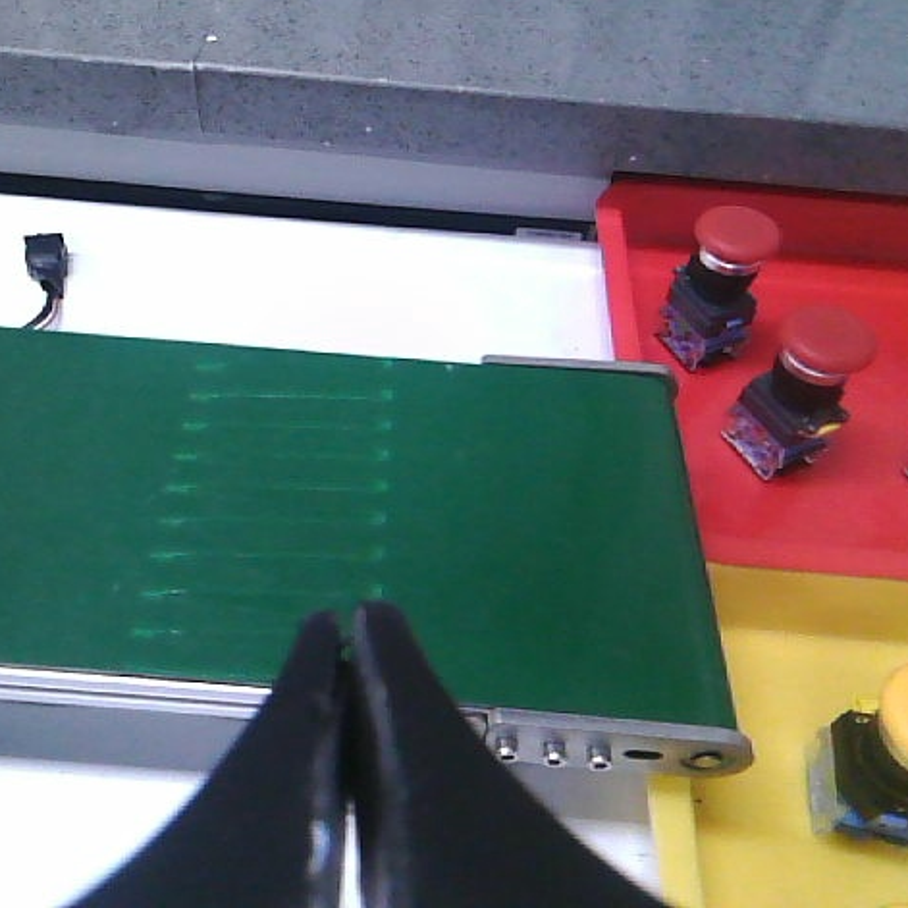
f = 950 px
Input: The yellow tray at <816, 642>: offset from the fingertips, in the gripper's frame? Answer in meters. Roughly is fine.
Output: Right by 0.18 m, down by 0.15 m, forward by 0.23 m
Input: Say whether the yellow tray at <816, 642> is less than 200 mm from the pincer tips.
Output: No
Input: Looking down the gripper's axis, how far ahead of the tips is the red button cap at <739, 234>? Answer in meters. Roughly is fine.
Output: 0.34 m
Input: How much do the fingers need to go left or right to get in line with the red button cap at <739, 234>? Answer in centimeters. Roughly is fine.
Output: Right by 17 cm
